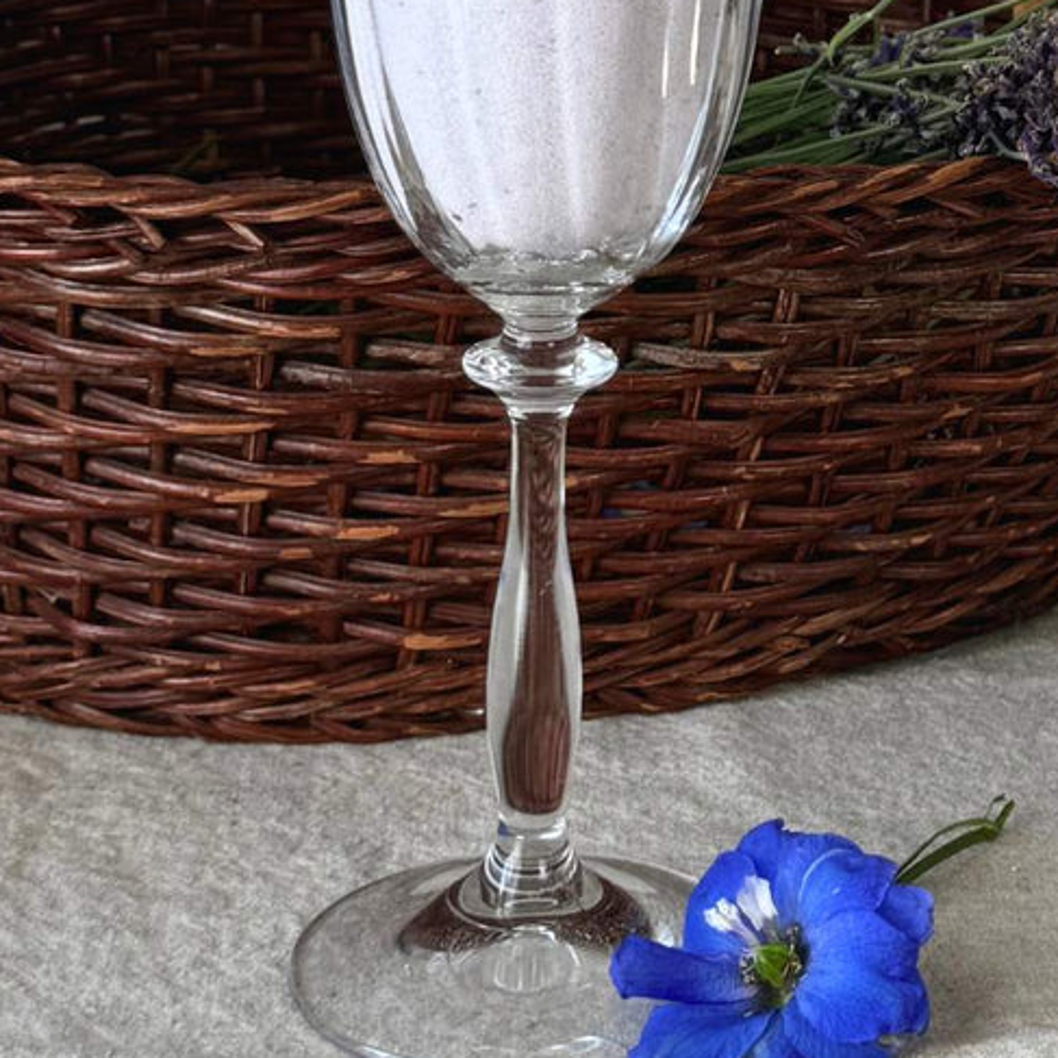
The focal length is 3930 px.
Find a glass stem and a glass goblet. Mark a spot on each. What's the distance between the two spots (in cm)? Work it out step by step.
Glass stem: pixel (535, 618), depth ≈ 56.0 cm
Glass goblet: pixel (533, 124), depth ≈ 52.7 cm
Gap in the image plane ≈ 7.0 cm
Depth gap = 56.0 - 52.7 = 3.3 cm
Distance = √(gap in the image plane² + depth gap²) = √(7.0² + 3.3²) = 7.7 cm
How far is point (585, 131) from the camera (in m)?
0.53
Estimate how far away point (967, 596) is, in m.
0.67
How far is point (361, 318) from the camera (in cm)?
59.0
